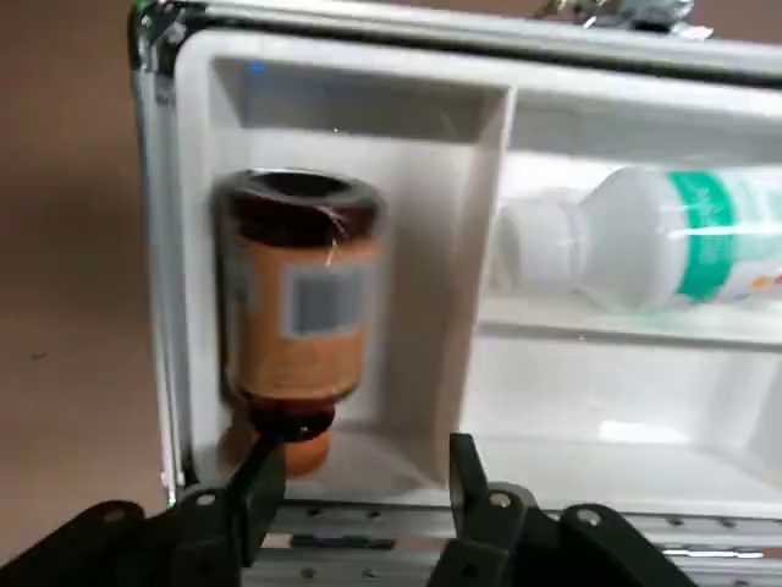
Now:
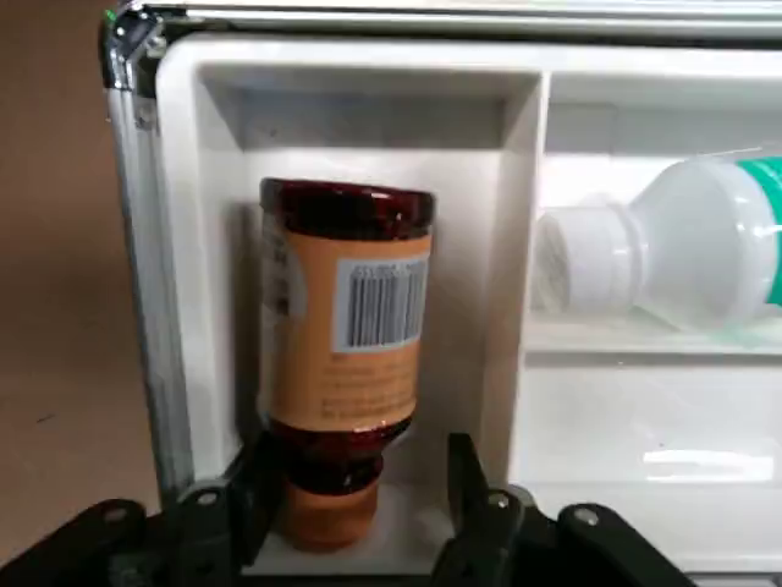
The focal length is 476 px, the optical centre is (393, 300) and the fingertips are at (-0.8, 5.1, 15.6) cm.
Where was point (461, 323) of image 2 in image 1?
[428, 294]
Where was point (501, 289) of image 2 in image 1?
[462, 268]
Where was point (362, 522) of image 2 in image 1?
[318, 461]
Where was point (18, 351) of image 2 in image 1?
[18, 289]
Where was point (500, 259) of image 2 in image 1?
[464, 241]
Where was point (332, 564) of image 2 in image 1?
[295, 493]
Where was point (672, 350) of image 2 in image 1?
[603, 329]
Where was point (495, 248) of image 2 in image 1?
[461, 230]
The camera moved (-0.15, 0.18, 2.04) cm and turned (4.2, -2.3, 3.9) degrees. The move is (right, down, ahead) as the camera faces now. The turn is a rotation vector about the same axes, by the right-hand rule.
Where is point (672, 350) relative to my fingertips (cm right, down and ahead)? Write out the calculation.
Match in image 1: (603, 329)
Lens distortion: small
Without the rotation = (603, 329) rotated by (-4.2, 2.3, -3.9) degrees = (630, 350)
Shift in x = 630 - 672 = -42 px
Pixels from centre = 630 - 393 = 237 px
Depth = (focal length * move right - pixels from centre * move ahead) / shift = (476 * (-0.15) - 237 * 2.04) / (-42) = (-71.4 - 483.48) / (-42) = -554.88 / (-42) = 13.2 cm
Right of the camera = (x - centre x) * depth / focal length = (672 - 393) * 13.2 / 476 = 7.7 cm
Down from the camera = (y - centre y) * depth / focal length = (350 - 300) * 13.2 / 476 = 1.4 cm
Offset = (right, down, depth) - fingertips = (7.7, 1.4, 13.2) - (-0.8, 5.1, 15.6) = (8.5, -3.7, -2.4) cm
Between the fingers? no
